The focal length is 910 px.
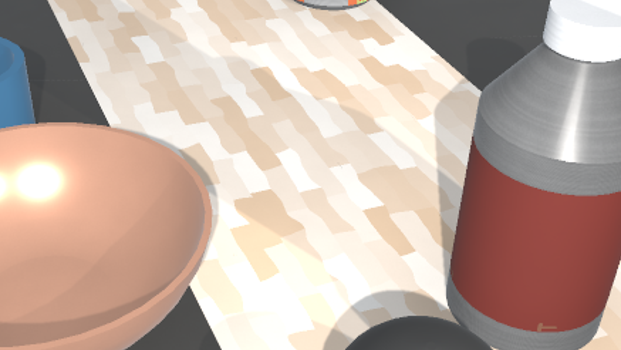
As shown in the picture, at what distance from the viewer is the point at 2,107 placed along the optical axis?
0.460 m

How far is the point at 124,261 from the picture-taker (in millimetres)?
411

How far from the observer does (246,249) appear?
0.428m

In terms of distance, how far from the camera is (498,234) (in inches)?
13.96

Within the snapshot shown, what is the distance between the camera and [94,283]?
1.310 feet

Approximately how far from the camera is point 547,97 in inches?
12.88

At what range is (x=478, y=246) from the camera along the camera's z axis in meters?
0.366
